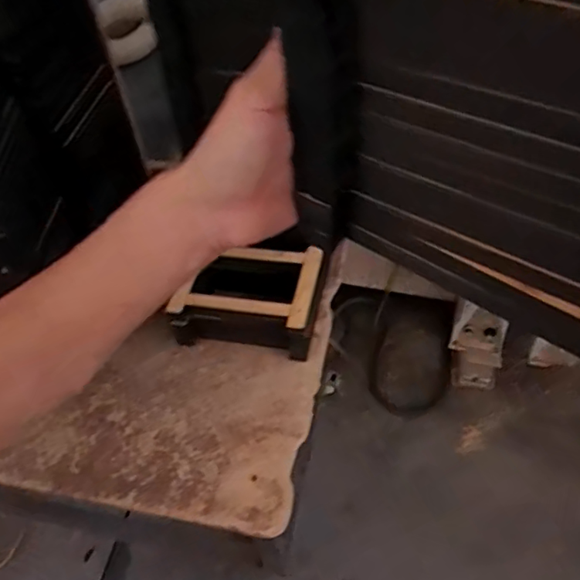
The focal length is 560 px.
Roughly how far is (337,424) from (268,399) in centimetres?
84.1

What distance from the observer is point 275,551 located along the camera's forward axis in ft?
4.119

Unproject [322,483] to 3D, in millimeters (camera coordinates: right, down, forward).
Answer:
(97, 581, 1621)

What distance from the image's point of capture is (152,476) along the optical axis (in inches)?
34.84

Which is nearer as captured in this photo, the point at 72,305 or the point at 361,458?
the point at 72,305

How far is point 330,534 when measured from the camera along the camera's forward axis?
1.515 m

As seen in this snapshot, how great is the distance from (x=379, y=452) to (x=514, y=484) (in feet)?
1.281

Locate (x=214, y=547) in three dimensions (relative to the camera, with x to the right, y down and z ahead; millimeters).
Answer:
(-208, 711, 1466)

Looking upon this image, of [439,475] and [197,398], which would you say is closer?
[197,398]

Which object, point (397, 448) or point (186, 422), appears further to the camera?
point (397, 448)

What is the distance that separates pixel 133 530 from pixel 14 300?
4.385ft

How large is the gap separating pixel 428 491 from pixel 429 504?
0.039 m

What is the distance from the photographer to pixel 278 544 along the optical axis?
4.149 feet

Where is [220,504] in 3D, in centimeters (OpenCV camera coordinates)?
(-10.7, 33.4, 83.1)

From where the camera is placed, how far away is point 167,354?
3.494ft

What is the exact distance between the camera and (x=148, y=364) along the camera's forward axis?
1.054 meters

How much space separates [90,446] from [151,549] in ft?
2.334

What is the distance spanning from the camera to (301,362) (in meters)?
0.995

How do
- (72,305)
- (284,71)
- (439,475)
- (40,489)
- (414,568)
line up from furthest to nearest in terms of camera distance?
(439,475) → (414,568) → (40,489) → (72,305) → (284,71)

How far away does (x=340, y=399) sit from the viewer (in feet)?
5.887

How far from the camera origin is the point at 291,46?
299 mm

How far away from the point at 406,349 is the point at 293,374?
985 millimetres

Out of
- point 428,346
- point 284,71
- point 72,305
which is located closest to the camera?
point 284,71
